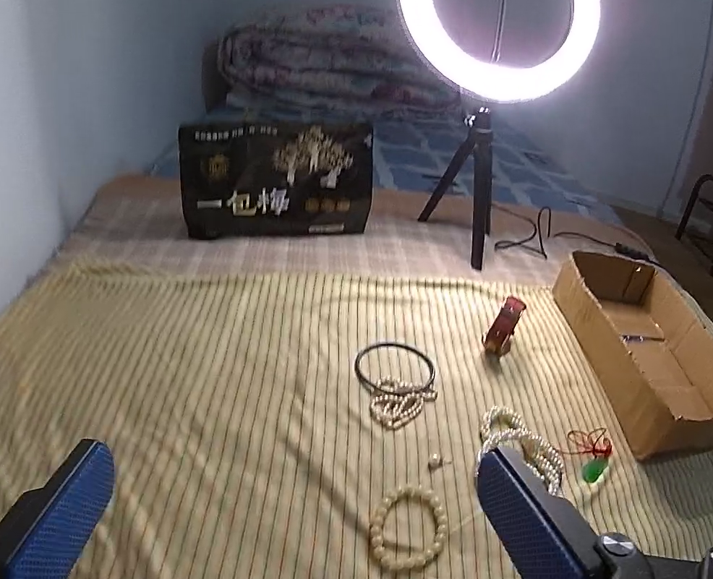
(1) Out of the point at 201,508 and the point at 675,322, which is closer in?
Solution: The point at 201,508
(2) The point at 589,314 is how far from the point at 201,508?
Solution: 0.41m
(3) please estimate depth for the point at 534,189
Solution: 0.91m
(4) What's farther from the viewpoint: the point at 148,553 or the point at 589,314?
Solution: The point at 589,314
(5) Depth reading at the point at 258,86?
Solution: 1.14m
